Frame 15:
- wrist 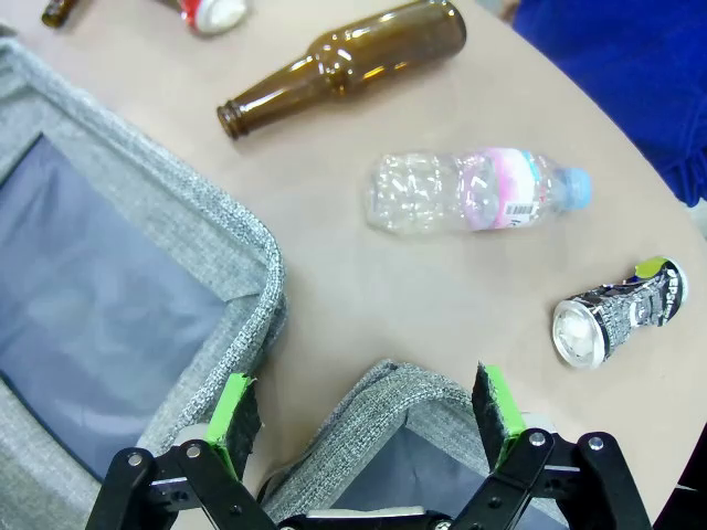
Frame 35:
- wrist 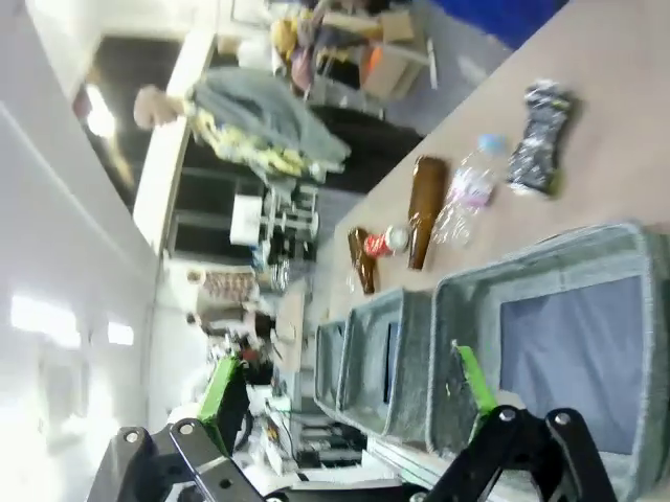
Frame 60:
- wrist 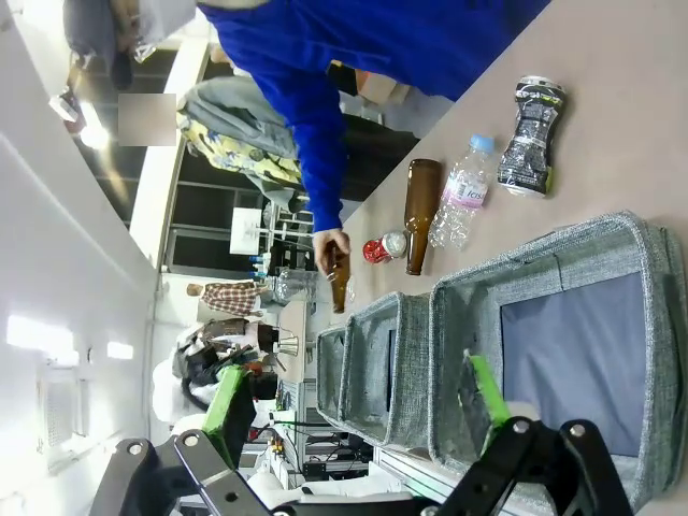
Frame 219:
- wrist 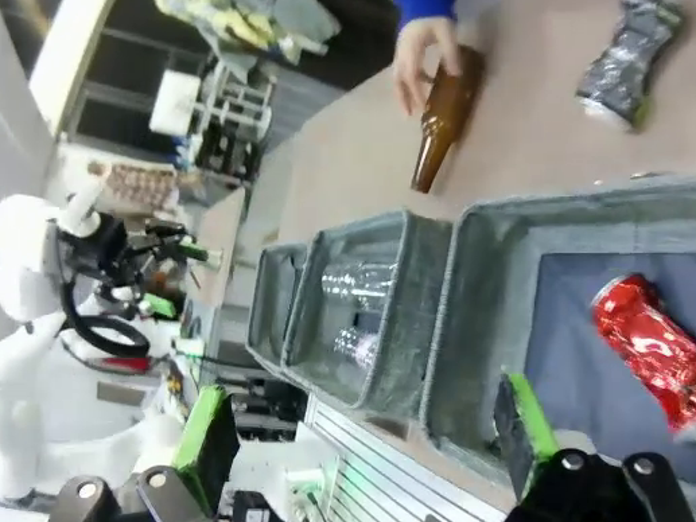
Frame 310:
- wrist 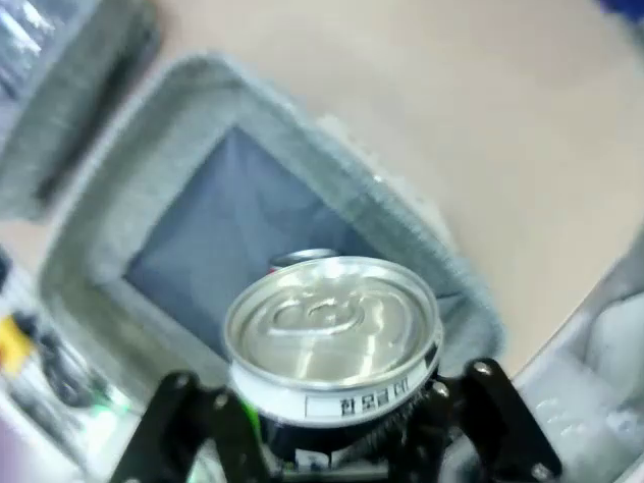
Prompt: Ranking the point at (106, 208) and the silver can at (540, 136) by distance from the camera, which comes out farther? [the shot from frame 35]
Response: Of the point at (106, 208) and the silver can at (540, 136), the one with the larger depth is the point at (106, 208).

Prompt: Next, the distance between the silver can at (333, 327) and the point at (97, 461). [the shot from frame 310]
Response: The real-world distance between the silver can at (333, 327) and the point at (97, 461) is approximately 473 mm.

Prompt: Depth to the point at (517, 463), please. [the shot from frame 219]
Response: The distance between the camera and the point at (517, 463) comes out to 109 mm.

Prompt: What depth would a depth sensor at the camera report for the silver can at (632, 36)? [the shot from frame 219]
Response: Seen from the camera, the silver can at (632, 36) lies at a depth of 326 mm.

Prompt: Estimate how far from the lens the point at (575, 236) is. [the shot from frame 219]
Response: The picture puts the point at (575, 236) at a depth of 388 mm.

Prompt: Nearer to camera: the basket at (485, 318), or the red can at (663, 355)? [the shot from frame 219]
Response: Of the basket at (485, 318) and the red can at (663, 355), the camera is closer to the red can.

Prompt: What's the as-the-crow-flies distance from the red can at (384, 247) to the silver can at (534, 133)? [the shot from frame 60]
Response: The red can at (384, 247) and the silver can at (534, 133) are 424 mm apart.

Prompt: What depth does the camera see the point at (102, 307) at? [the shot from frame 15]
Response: The point at (102, 307) lies at roughly 233 mm from the camera.

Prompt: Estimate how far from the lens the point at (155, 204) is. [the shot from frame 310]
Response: Looking through the camera, the point at (155, 204) is about 270 mm away.

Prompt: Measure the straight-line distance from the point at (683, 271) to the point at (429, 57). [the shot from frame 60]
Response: The direct distance between the point at (683, 271) and the point at (429, 57) works out to 500 mm.

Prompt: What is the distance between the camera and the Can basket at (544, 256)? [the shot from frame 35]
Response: The Can basket at (544, 256) is at a depth of 308 mm.

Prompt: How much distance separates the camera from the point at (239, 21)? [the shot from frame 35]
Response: The picture puts the point at (239, 21) at a depth of 5091 mm.

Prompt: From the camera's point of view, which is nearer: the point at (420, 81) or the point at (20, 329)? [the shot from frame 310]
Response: Of the point at (420, 81) and the point at (20, 329), the lower depth value goes to the point at (420, 81).

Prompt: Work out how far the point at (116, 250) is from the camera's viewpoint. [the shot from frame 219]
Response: The estimated depth of the point at (116, 250) from the camera is 565 mm.

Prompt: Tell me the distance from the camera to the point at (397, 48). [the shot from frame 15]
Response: The camera is separated from the point at (397, 48) by 252 mm.

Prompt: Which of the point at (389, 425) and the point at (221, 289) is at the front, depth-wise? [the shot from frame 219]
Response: Between the point at (389, 425) and the point at (221, 289), the one more in the foreground is the point at (389, 425).

